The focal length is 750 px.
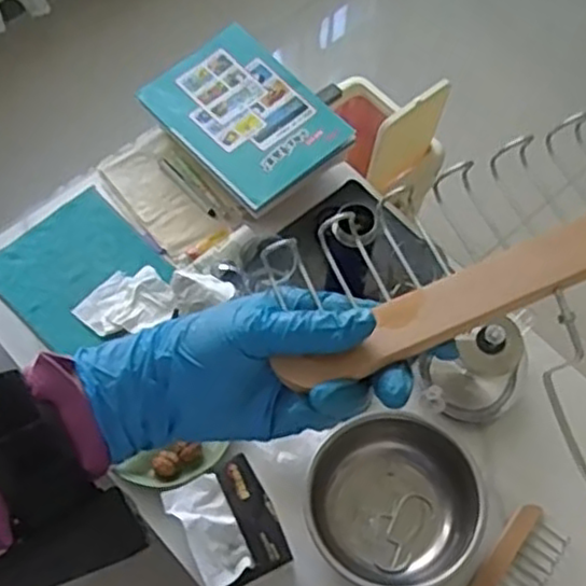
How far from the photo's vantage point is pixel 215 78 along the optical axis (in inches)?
48.43

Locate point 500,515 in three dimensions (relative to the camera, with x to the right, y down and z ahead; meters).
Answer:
(0.278, 0.298, 0.975)

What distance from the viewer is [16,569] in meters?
0.339

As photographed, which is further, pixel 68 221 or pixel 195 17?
pixel 195 17

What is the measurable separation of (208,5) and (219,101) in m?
1.116

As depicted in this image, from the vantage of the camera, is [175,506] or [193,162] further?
[193,162]

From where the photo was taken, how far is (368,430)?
37.65 inches

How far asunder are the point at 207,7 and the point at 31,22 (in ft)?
1.599

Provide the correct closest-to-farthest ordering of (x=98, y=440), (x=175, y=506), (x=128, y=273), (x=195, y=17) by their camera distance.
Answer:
(x=98, y=440) → (x=175, y=506) → (x=128, y=273) → (x=195, y=17)

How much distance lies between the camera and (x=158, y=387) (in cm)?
36.0

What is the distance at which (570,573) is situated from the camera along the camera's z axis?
3.038 ft

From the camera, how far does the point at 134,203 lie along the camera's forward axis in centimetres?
121.9

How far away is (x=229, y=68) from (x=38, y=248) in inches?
16.42

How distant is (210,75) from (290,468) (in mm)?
645

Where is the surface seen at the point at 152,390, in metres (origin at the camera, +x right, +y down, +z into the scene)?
(-0.068, 0.047, 0.360)

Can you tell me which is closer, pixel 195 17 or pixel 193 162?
pixel 193 162

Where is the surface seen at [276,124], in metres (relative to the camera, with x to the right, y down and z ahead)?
(-0.026, -0.264, 1.195)

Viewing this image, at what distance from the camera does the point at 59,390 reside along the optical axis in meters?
0.352

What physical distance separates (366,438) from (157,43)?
63.50 inches

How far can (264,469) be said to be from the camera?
977 millimetres

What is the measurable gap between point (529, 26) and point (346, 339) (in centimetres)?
230.4

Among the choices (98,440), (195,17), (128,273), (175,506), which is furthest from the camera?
(195,17)

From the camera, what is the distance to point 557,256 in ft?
1.137
